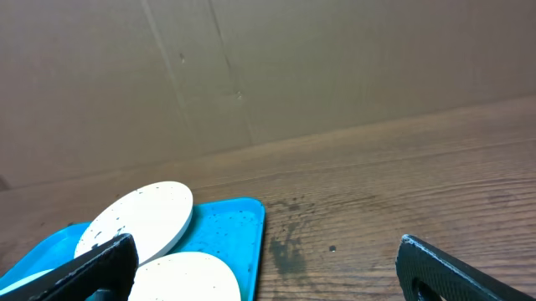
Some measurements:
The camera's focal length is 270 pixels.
[request] How far should the end effector advance along its axis to be level with the white plate near (149, 214)?
a: 30 cm b: 20 cm
[reply] a
[request] What direction, left or right, puts the gripper in line with the white plate near (149, 214)?
a: left b: right
[reply] a
[request] Fingertips: closer than 47 cm to the light blue plate near (224, 232)?
a: No b: Yes
[reply] b
